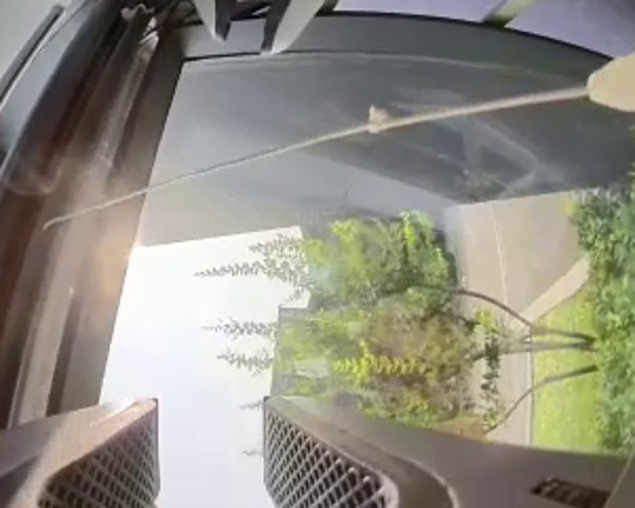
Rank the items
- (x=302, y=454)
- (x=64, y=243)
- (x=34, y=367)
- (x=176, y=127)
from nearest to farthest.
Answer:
(x=302, y=454), (x=34, y=367), (x=64, y=243), (x=176, y=127)

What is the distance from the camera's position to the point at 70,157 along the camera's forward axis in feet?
0.704

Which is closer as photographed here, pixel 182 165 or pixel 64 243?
pixel 64 243

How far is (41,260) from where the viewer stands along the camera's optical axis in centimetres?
18.4

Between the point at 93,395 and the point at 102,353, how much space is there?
0.038 metres

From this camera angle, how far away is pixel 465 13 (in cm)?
35.8

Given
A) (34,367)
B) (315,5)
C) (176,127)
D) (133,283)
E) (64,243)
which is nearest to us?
(315,5)

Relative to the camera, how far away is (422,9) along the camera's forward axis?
1.170 ft

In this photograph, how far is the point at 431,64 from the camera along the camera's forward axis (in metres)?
0.390

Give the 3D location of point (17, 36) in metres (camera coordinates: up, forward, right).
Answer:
(0.386, 0.316, -0.485)

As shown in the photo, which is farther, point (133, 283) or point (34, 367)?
point (133, 283)

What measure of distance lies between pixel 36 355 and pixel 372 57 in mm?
487

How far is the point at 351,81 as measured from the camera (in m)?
0.369

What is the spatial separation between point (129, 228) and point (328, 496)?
278mm

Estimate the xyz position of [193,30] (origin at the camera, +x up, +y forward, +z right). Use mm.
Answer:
(291, 332, -144)

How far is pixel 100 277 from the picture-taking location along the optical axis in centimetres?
23.2

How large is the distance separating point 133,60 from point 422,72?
354mm

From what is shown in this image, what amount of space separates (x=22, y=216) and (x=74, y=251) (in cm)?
5.4

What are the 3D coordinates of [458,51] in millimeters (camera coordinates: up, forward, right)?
(260, 382, 200)

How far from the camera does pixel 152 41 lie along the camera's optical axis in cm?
30.5

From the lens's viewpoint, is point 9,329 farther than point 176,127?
No

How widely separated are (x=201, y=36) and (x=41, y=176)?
0.277 metres

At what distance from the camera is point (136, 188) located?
0.276 metres
